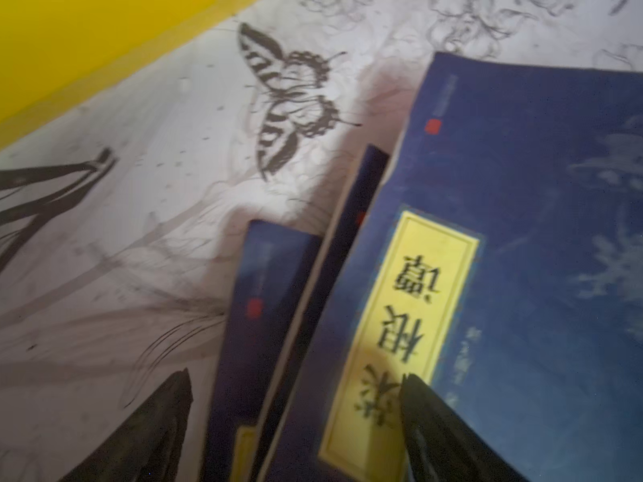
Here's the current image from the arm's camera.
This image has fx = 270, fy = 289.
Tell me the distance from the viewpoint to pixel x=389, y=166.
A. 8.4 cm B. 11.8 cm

B

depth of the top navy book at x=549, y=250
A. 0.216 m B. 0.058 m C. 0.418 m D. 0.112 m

D

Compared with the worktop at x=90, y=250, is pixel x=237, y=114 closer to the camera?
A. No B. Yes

A

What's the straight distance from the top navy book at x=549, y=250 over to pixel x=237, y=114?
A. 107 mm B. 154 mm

B

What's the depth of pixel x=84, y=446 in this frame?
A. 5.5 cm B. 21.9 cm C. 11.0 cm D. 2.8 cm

C

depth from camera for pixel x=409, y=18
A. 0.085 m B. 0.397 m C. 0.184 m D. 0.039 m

C

